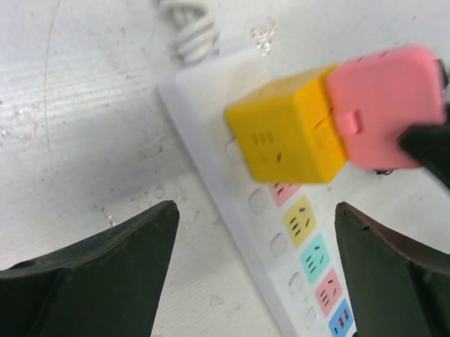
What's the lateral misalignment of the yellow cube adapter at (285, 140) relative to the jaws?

Right: 17 millimetres.

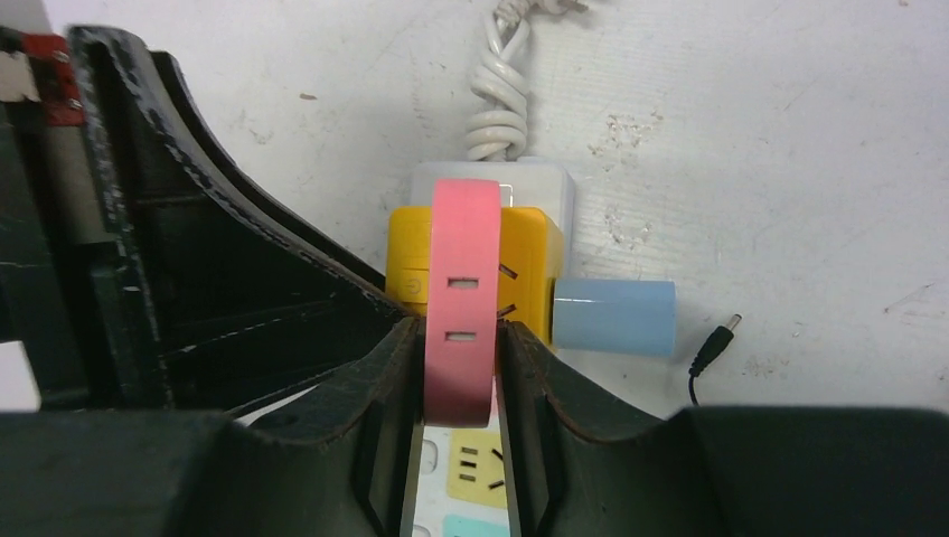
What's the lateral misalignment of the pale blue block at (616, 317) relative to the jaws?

Right: 54 millimetres.

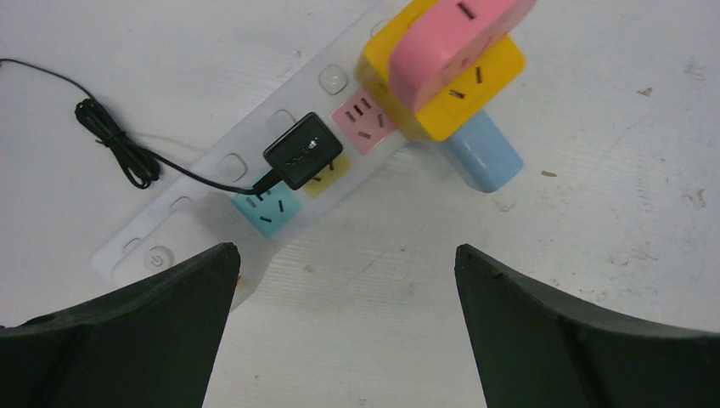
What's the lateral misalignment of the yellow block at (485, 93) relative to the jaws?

Right: 66 millimetres.

